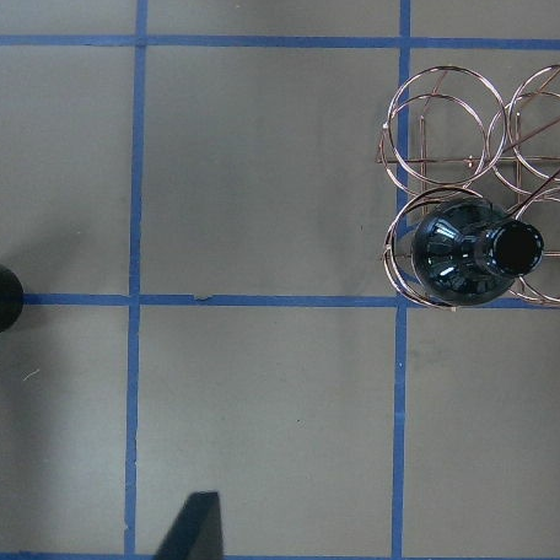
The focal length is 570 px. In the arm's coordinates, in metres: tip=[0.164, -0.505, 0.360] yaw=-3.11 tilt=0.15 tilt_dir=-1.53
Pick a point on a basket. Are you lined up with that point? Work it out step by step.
Basket: pixel (542, 133)
Where the gripper would land: (363, 378)
Error right in the image ≈ 0.169 m
Error up in the image ≈ 0.224 m
Image right, in the arm's axes = (cos(yaw), sin(yaw)) = (cos(-3.11), sin(-3.11)) = (-1.000, -0.032)
Image up, in the arm's axes = (-sin(yaw), cos(yaw)) = (0.032, -1.000)
Move = error right × image right + error up × image up = 0.169 × (-1.000, -0.032) + 0.224 × (0.032, -1.000) = (-0.162, -0.229) m
Goal = tip + move = (0.164, -0.505) + (-0.162, -0.229) = (0.002, -0.734) m
Distance to move = √((-0.162)² + (-0.229)²) = 0.281 m
Lined up (within 0.02 m)? 0.281 ≥ 0.02, so no
